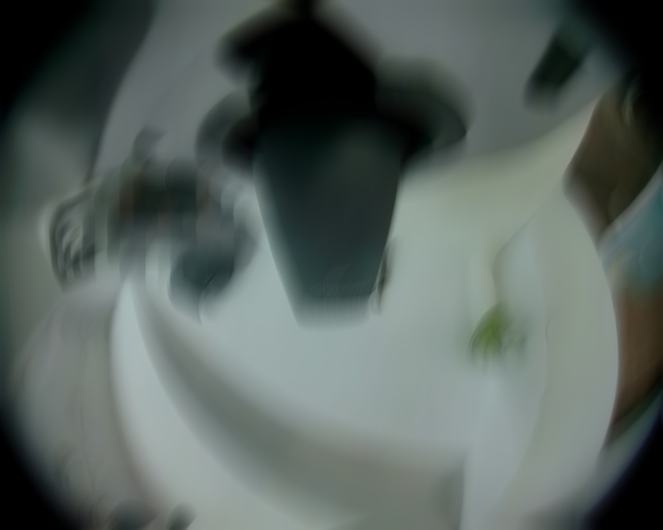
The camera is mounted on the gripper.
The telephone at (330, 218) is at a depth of 76 mm.
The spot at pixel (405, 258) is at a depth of 470 mm.
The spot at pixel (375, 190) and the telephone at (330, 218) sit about 26 mm from each other.
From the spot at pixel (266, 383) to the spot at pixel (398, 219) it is 634 mm.
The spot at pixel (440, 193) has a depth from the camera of 249 mm.
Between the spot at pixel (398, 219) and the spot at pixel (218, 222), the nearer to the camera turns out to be the spot at pixel (398, 219).
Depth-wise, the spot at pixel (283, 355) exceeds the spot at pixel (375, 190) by 389 mm.
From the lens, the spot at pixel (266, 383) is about 427 mm away.
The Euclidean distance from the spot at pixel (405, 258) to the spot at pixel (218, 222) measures 940 mm.
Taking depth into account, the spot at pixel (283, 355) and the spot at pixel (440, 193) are 606 mm apart.
